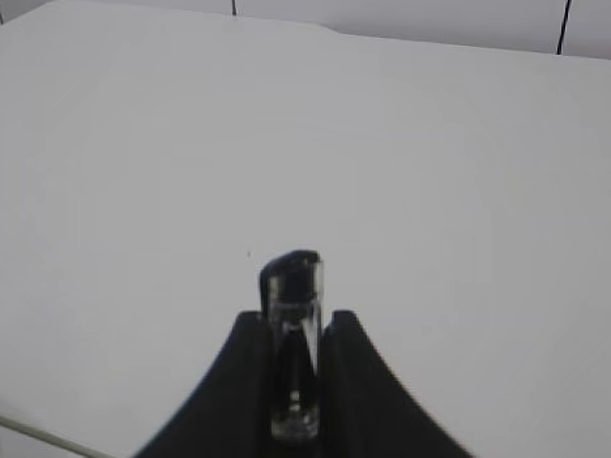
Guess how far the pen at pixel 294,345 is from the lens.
I'd say 10.9 cm.
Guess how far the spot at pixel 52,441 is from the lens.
I'd say 34.3 cm.
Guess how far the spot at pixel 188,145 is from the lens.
I'd say 57.5 cm.
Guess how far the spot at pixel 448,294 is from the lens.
I'd say 41.3 cm.
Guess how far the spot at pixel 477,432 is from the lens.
I'd say 33.4 cm.
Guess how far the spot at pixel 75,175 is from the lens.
I'd say 54.5 cm.
